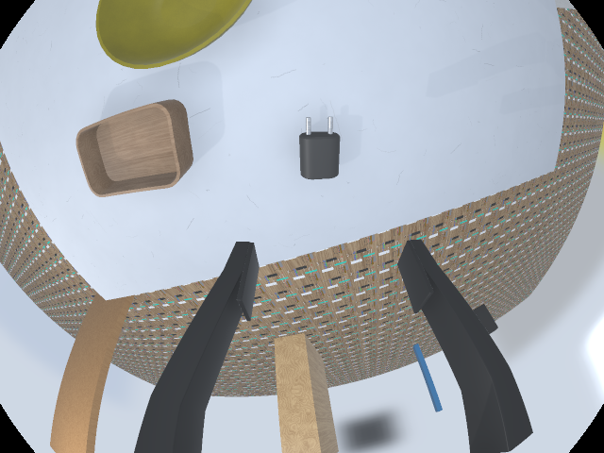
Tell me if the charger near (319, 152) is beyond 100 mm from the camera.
Yes.
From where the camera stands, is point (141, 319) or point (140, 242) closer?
Point (140, 242).
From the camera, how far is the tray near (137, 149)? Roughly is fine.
About 166 mm.
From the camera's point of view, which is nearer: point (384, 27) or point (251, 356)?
Point (384, 27).
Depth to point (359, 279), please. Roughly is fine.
About 1291 mm.
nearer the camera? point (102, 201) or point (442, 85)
Point (442, 85).
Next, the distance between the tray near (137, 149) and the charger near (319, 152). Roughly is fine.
About 181 mm.
